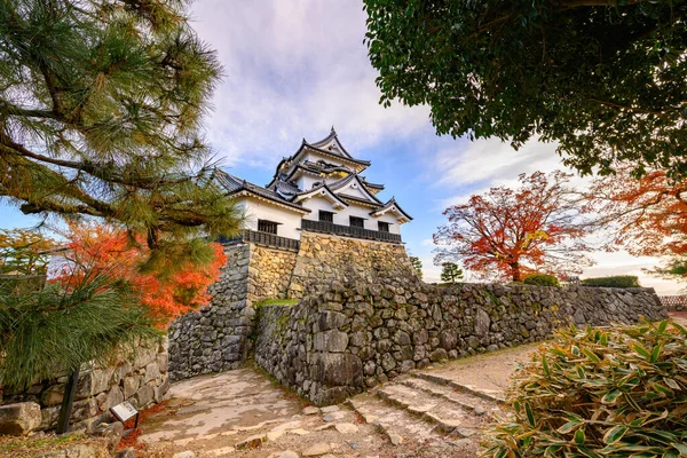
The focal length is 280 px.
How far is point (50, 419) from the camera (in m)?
3.387
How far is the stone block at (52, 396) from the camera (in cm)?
348.8
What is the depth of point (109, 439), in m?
2.430
